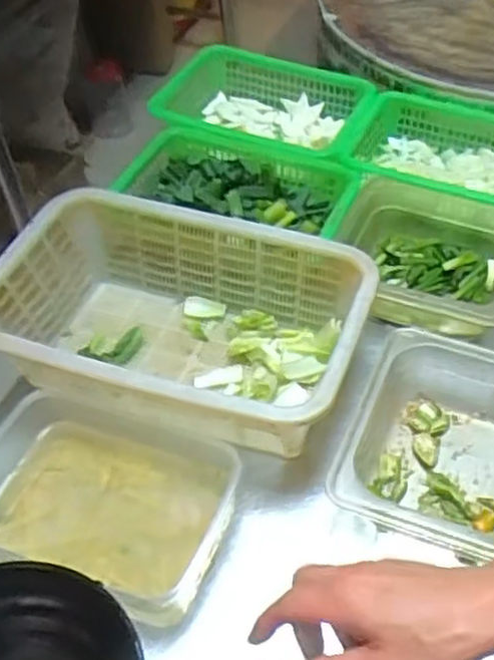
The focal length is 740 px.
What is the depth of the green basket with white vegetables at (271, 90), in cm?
85.9
